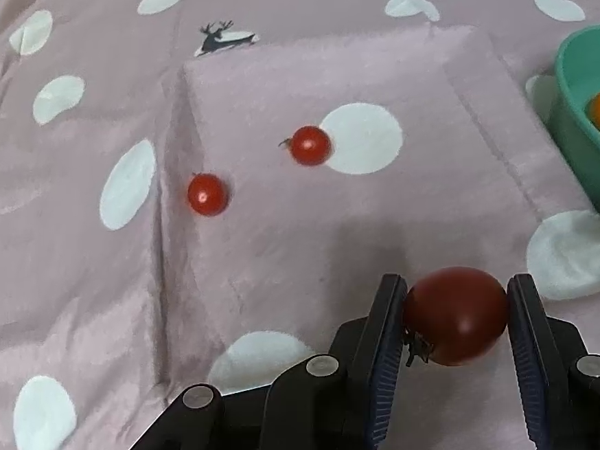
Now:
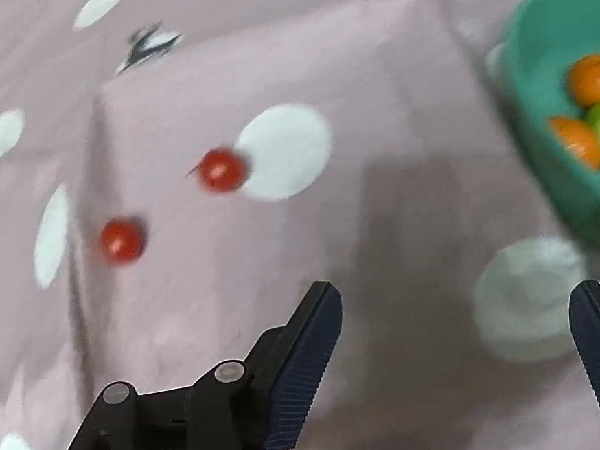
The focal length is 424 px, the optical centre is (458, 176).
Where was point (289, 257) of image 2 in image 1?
[371, 219]
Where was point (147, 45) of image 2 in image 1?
[221, 37]
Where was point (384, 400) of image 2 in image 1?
hidden
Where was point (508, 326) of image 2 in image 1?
[553, 275]
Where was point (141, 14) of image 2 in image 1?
[211, 11]
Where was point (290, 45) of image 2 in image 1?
[368, 55]
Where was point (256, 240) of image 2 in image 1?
[340, 204]
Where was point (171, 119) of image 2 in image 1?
[257, 101]
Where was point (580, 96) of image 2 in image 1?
out of view
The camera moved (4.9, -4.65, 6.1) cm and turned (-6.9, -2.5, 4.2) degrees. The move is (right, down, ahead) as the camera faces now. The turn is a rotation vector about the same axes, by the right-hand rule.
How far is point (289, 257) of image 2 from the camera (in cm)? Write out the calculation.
Same point in image 1: (371, 219)
Lens distortion: too large to triangulate
Depth by eye ≈ 21.9 cm
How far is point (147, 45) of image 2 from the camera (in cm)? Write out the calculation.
Same point in image 1: (221, 37)
Lens distortion: too large to triangulate
Depth by eye ≈ 29.8 cm
